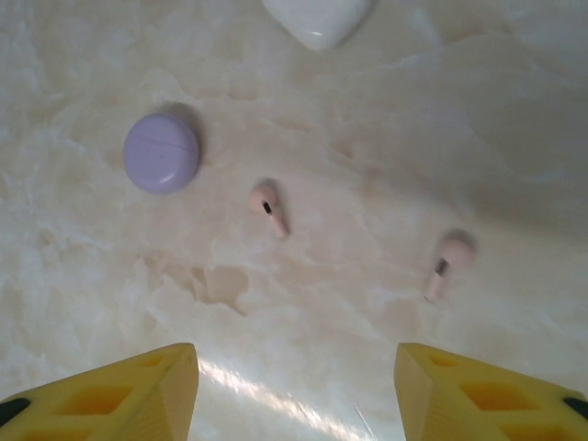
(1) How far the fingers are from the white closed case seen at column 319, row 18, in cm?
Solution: About 17.2 cm.
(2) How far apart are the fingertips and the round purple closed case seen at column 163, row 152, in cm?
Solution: About 16.3 cm.
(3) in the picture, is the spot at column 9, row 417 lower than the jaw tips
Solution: Yes.
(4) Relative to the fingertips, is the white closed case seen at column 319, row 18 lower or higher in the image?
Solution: Higher.
